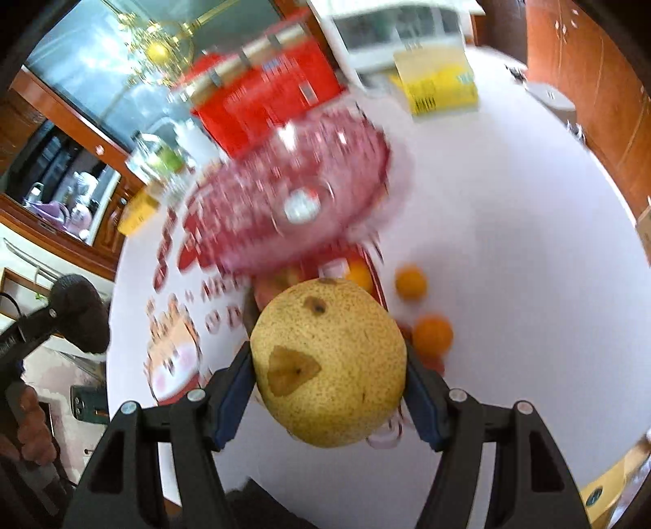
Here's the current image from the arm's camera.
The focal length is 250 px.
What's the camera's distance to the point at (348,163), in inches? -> 12.5
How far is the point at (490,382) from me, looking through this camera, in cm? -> 19.1
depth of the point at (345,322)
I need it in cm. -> 8.3
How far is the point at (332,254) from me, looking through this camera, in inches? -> 12.0
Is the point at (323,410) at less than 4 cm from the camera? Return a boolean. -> false
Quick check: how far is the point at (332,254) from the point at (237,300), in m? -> 0.151
